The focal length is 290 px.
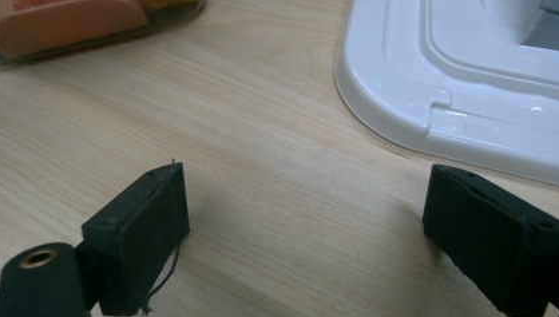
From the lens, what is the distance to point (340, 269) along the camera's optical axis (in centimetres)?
9.4

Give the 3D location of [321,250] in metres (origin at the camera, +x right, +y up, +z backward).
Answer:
(0.014, -0.031, -0.097)

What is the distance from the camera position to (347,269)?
0.094m

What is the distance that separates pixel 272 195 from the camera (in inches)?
4.18

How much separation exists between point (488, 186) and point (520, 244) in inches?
0.70

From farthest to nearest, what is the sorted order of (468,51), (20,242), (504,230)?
(468,51) → (20,242) → (504,230)

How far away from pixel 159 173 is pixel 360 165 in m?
0.072

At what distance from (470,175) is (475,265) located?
2.4 cm

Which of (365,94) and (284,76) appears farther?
(284,76)

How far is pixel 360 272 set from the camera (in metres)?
0.093

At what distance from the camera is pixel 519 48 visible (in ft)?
0.410

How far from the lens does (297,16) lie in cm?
15.6

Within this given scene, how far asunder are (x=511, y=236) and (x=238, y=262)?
0.240ft

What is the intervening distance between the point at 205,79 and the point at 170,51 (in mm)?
27

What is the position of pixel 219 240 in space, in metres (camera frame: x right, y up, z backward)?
(-0.020, -0.028, -0.099)

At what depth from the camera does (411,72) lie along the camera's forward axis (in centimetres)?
12.4

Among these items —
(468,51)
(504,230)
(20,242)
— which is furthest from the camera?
(468,51)

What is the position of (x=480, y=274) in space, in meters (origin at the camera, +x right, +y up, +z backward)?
(0.049, -0.028, -0.070)

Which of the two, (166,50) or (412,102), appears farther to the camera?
(166,50)

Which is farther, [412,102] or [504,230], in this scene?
[412,102]

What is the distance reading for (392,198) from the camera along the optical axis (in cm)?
10.5

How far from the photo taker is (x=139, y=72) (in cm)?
13.6

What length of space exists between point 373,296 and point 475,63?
0.103m
